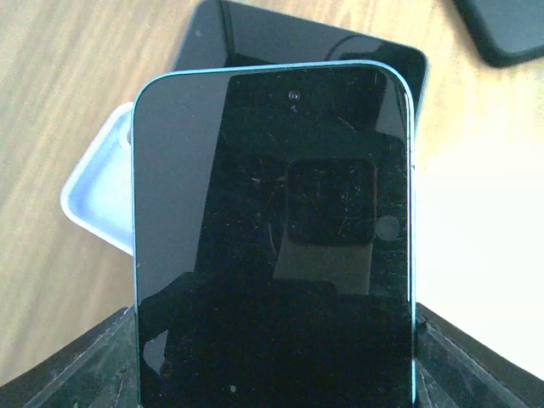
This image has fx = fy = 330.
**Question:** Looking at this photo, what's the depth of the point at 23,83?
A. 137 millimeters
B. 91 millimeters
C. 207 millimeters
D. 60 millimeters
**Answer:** C

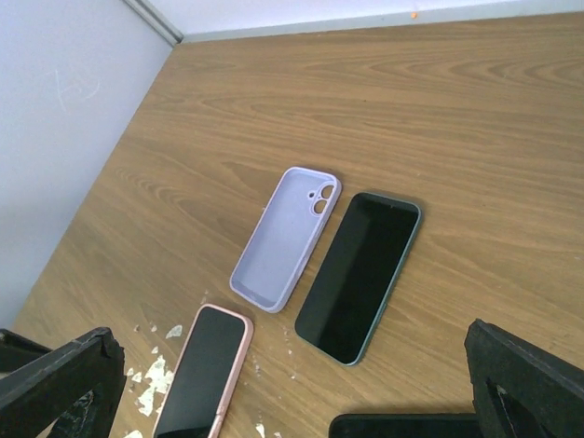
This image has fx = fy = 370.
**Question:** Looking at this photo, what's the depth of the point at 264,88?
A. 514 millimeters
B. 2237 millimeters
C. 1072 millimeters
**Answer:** A

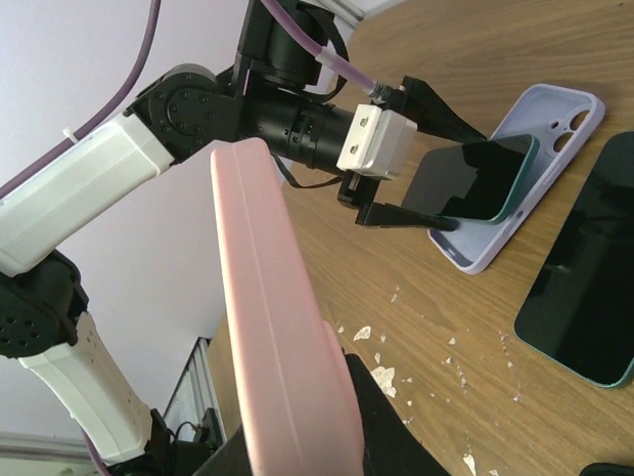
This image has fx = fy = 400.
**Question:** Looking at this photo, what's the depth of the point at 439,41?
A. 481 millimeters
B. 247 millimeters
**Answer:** A

